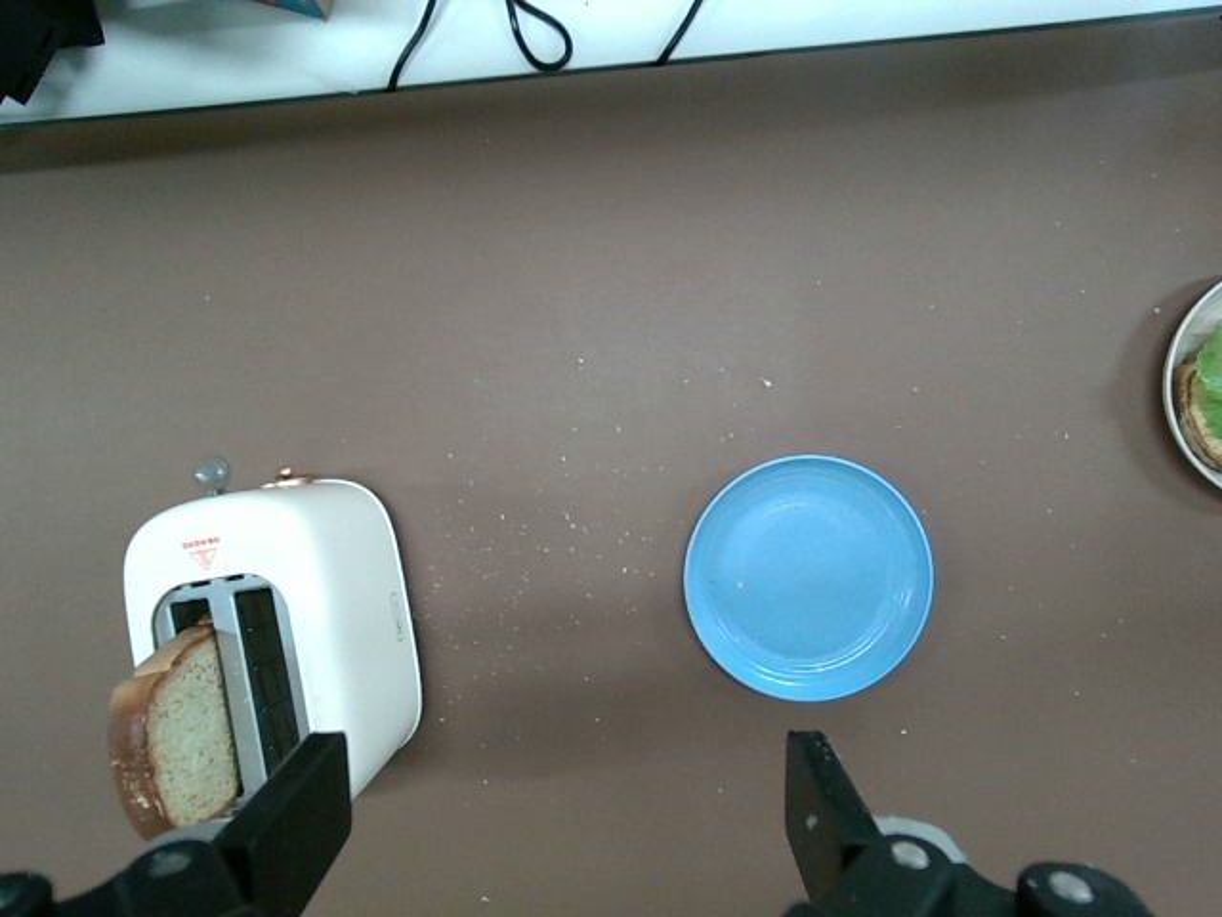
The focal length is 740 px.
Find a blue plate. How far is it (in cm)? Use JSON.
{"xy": [808, 572], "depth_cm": 60.5}
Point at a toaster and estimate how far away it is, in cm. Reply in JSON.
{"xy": [291, 562], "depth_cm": 46.0}
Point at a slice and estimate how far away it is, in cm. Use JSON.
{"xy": [172, 736], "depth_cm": 41.1}
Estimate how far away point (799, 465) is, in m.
0.593
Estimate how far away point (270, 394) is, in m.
0.620
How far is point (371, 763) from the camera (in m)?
0.501
